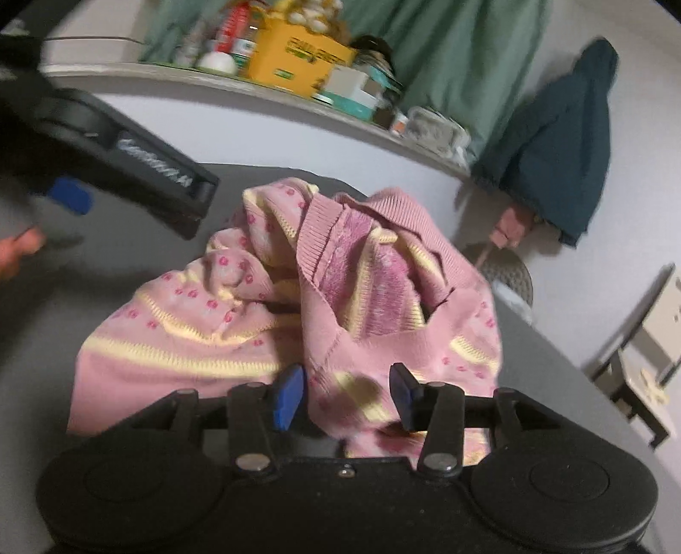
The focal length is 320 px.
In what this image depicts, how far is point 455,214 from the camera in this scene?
141.0cm

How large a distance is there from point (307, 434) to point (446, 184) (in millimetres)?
1179

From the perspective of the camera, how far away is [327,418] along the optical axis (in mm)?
148

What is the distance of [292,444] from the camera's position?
0.522ft

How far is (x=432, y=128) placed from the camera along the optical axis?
3.632 ft

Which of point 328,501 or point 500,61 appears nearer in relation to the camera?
point 328,501

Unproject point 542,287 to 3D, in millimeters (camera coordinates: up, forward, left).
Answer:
(-39, 1379, -1028)

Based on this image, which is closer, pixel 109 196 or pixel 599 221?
pixel 109 196

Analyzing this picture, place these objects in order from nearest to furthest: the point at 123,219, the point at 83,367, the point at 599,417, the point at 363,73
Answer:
the point at 83,367, the point at 123,219, the point at 599,417, the point at 363,73

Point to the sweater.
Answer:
[298,307]

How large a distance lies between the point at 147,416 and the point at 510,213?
134.9 centimetres

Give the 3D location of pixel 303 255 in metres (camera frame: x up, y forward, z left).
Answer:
(0.013, 0.187, 0.022)

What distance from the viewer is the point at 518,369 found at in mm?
347

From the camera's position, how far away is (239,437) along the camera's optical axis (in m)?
0.063

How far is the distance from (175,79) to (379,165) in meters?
0.597

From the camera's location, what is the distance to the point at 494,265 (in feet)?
4.721

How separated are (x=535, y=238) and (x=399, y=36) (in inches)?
46.49

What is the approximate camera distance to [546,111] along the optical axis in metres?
0.887
